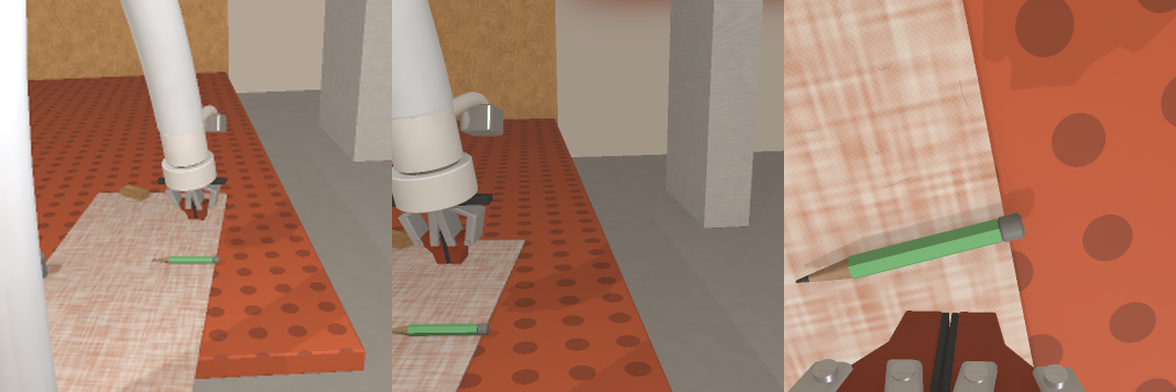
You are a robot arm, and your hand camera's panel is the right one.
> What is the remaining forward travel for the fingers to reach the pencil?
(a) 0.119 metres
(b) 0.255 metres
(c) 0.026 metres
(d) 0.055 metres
(d) 0.055 metres
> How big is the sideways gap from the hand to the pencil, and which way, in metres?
left by 0.016 metres
